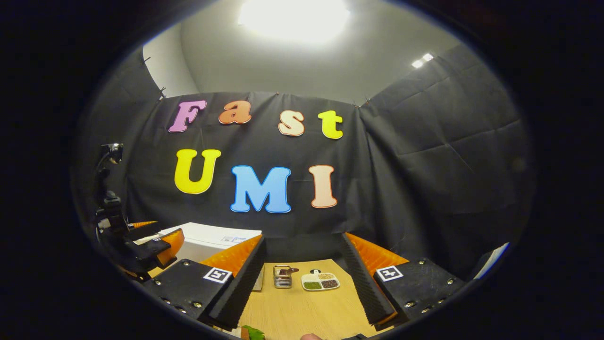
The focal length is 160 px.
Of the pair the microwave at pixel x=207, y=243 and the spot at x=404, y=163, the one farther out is the spot at x=404, y=163.
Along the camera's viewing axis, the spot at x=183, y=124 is 0.77 metres out.
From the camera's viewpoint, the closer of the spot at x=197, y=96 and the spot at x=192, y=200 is the spot at x=192, y=200.
